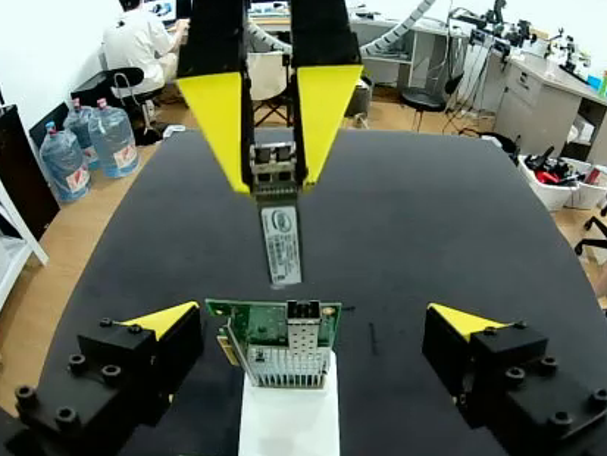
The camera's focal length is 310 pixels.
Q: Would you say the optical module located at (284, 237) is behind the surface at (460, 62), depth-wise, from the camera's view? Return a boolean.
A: false
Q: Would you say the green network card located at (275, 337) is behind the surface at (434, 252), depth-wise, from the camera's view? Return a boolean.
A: false
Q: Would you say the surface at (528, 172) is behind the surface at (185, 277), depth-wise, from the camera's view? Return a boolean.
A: true
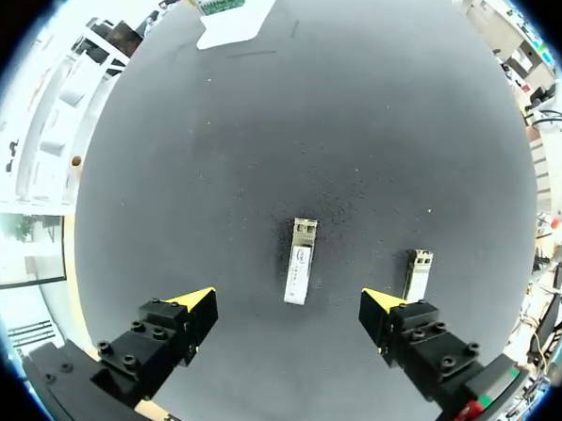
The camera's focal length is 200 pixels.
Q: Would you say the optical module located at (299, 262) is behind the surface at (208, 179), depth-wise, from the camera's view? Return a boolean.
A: false
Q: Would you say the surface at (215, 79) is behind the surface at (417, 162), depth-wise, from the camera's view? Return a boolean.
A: true
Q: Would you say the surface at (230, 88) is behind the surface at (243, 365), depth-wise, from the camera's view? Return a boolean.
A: true
